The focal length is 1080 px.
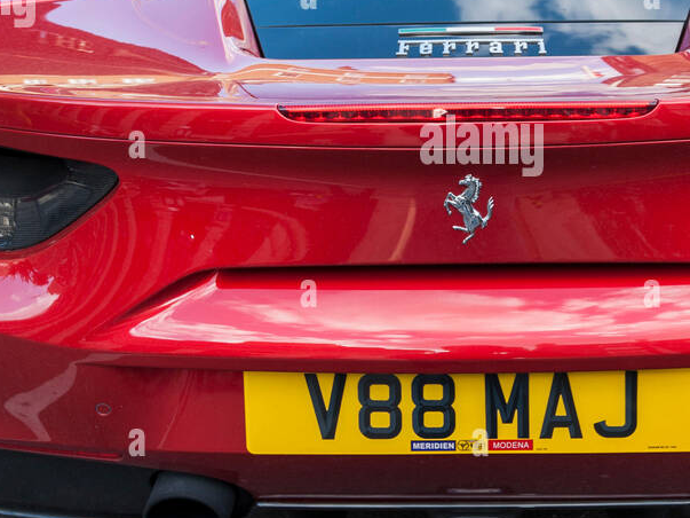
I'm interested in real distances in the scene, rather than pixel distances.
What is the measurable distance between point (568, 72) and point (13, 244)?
828mm

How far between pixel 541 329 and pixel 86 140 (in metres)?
0.66

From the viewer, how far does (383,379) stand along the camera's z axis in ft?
4.96

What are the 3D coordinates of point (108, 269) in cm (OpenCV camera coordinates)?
(-33, 1, 156)

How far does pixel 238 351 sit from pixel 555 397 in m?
0.44

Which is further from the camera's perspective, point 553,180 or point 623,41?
point 623,41

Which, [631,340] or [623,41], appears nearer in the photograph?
[631,340]

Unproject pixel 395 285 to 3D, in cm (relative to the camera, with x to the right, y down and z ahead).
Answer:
(7, 4, 151)

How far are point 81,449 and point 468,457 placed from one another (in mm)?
570

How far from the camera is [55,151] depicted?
151cm

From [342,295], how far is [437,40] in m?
0.48

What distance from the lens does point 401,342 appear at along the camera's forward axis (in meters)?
1.47

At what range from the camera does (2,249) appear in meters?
1.63

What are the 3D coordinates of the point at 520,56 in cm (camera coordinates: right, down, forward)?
(27, -31, 163)

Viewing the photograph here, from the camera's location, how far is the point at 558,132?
1.36 metres

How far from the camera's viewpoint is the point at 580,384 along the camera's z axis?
1487mm

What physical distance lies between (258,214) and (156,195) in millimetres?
143

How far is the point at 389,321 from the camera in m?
1.48

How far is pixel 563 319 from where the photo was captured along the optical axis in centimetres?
145

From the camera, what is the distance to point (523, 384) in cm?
149
